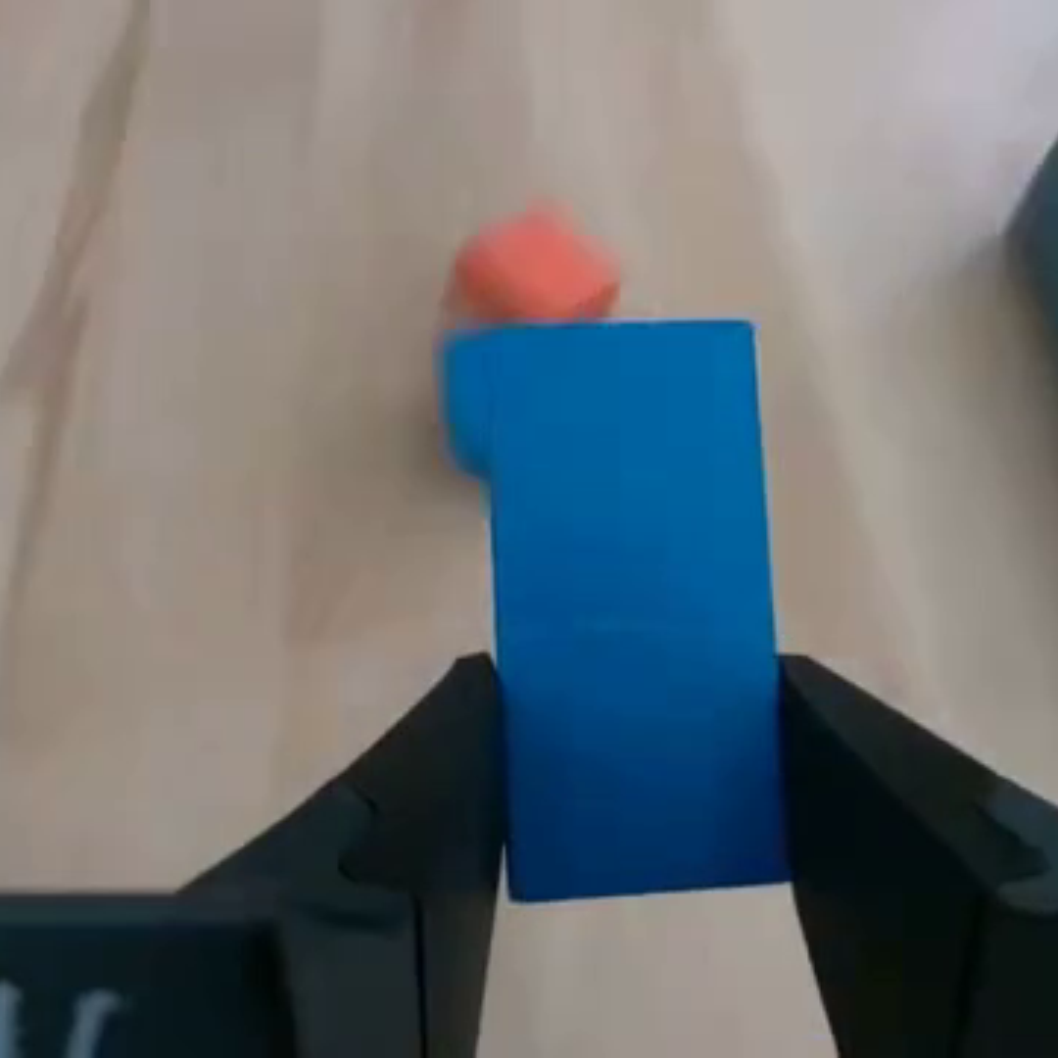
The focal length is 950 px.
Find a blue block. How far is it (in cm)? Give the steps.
Location: (601, 415)
Edge pixels: (594, 323), (640, 892)
Apparent span = sqrt((640 - 594)^2 + (892 - 323)^2) = 571 px
Physical span: about 5.9 cm
Distance from the camera = focal length * physical span / apparent span = 950 * 5.9 / 571 = 9.8 cm
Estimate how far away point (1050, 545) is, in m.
0.252
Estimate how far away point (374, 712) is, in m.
0.181
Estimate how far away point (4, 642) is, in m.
0.170
